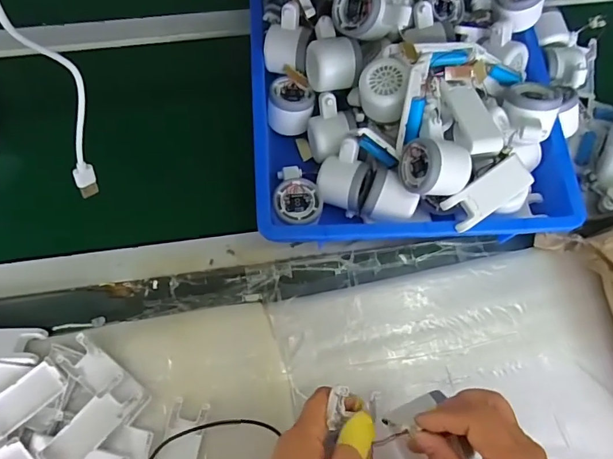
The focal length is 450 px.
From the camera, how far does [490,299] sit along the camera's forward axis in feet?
1.796

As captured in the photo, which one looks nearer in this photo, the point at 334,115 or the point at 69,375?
the point at 69,375

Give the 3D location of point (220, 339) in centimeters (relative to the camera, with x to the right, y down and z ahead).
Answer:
(-9.4, 12.0, 48.9)

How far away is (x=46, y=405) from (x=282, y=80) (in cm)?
45.3

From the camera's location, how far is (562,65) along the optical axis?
0.619 metres

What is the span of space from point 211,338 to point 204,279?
0.077m

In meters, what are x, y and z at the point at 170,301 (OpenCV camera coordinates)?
(-0.158, 0.084, 0.520)

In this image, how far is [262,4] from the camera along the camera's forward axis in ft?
1.910

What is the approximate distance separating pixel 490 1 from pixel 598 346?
438 millimetres

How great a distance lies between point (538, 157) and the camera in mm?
565

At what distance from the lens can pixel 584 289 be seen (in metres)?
0.538

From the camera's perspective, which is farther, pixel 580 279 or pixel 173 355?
pixel 580 279

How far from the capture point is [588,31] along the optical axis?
67.8cm

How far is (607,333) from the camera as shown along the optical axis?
525 millimetres

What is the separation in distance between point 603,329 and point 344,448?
38.0cm

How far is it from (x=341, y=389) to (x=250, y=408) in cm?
17.7

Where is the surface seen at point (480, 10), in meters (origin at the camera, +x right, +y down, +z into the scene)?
(0.224, -0.284, 0.599)

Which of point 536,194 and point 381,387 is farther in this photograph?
point 536,194

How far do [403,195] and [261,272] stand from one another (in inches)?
7.38

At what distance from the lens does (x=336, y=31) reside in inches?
21.08

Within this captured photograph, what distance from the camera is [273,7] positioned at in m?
0.593
